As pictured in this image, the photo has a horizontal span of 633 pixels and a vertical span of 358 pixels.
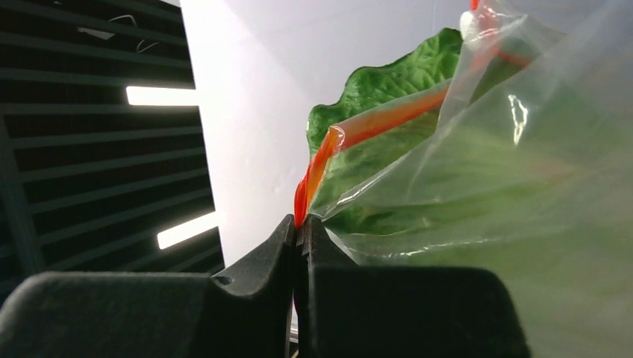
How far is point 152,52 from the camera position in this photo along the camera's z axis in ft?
6.817

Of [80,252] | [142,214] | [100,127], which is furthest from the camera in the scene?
[142,214]

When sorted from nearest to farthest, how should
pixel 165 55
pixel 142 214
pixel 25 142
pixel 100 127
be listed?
pixel 25 142 < pixel 100 127 < pixel 142 214 < pixel 165 55

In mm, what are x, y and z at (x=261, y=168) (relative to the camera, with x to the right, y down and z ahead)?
(-141, -34, 828)

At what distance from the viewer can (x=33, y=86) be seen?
1.584 meters

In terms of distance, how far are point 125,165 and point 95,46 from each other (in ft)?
2.251

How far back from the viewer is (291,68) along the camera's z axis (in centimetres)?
72.2

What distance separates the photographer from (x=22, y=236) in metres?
1.485

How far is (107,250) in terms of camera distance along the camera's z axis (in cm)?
179.7

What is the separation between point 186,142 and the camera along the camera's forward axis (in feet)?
7.387

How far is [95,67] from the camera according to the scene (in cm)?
181.6

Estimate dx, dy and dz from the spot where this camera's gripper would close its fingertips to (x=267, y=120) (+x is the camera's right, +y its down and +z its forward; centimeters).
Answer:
(-11.1, -16.7, 63.6)

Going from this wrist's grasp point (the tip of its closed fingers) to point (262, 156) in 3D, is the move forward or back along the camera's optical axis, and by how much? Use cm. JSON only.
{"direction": "forward", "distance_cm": 66.8}

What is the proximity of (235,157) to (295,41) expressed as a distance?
0.336m

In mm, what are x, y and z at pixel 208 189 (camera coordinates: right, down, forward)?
(-791, 55, 2363)

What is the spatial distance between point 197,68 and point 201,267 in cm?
182.2

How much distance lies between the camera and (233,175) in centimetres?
88.1

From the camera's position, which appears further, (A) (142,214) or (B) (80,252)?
(A) (142,214)

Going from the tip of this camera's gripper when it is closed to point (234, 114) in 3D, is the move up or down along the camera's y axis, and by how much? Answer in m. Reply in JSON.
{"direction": "up", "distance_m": 0.191}

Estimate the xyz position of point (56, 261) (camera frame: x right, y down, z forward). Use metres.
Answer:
(-1.299, 0.395, 1.595)

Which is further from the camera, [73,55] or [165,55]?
[165,55]

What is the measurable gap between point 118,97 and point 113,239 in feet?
2.761

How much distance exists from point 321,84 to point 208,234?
1.975m

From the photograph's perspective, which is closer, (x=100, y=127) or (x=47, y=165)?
(x=47, y=165)

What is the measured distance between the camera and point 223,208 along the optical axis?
36.48 inches

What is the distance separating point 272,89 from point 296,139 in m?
0.131

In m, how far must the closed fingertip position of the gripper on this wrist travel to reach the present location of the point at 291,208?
0.665
